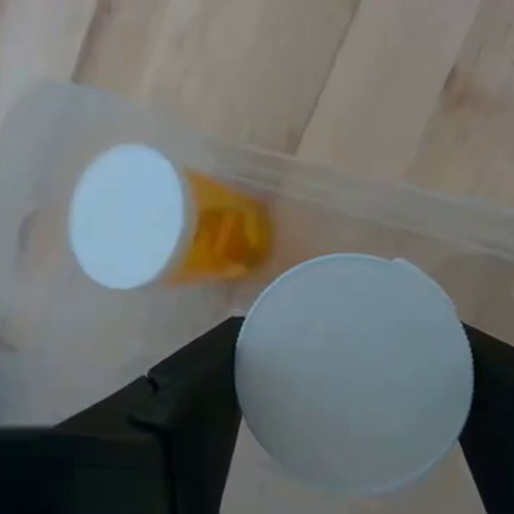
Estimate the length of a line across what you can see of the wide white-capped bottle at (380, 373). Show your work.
Physical span ≈ 4.1 cm
Edges: (236, 373), (471, 373)
Span in the image = 471 - 236 = 235 px
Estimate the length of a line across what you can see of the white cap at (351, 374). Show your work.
Physical span ≈ 4.2 cm
Edges: (236, 374), (473, 374)
Span in the image = 473 - 236 = 237 px
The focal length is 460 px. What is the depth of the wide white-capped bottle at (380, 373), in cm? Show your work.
Distance = focal length × physical span / span in the image = 460 × 4.1 / 235 = 8.0 cm
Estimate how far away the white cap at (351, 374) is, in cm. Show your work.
Distance = focal length × physical span / span in the image = 460 × 4.2 / 237 = 8.2 cm
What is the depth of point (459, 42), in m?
0.17
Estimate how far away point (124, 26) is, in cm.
22.2
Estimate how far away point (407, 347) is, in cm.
8.0
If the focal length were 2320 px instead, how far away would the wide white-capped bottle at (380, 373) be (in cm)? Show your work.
Distance = focal length × physical span / span in the image = 2320 × 4.1 / 235 = 40.5 cm
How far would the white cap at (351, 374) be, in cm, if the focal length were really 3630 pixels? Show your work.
Distance = focal length × physical span / span in the image = 3630 × 4.2 / 237 = 64.3 cm
